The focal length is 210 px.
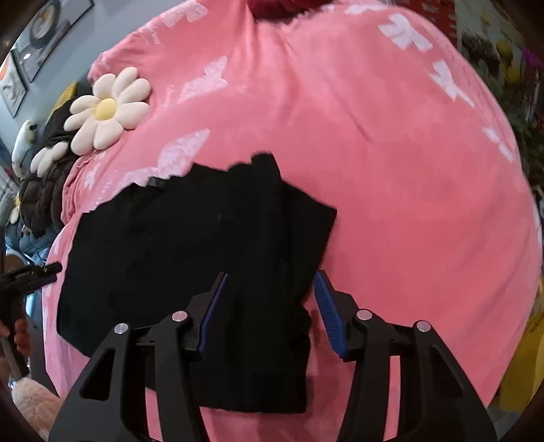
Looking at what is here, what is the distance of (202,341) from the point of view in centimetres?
6.5

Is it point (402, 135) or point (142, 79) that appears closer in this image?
point (402, 135)

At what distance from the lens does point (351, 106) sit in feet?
1.02

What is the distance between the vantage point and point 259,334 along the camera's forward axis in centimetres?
13.6

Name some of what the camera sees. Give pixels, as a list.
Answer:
- white daisy cushion (106, 108)
- dark padded jacket (44, 190)

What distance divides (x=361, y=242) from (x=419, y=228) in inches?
2.58

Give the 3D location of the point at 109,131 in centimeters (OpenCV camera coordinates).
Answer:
(-70.4, -38.4, 64.6)

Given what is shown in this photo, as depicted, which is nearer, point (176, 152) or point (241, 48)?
point (176, 152)

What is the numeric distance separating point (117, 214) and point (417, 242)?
37.7 centimetres

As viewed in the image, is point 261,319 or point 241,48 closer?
point 261,319

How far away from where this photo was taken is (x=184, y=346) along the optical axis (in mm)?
61

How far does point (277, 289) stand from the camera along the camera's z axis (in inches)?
6.03

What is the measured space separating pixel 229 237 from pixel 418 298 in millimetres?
180

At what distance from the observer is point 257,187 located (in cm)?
21.2

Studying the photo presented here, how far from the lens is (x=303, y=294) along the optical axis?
164 mm

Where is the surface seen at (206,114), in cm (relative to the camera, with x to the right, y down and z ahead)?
(-15.2, -24.5, 42.7)

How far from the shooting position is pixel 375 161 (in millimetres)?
252

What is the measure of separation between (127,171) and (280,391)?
471 millimetres
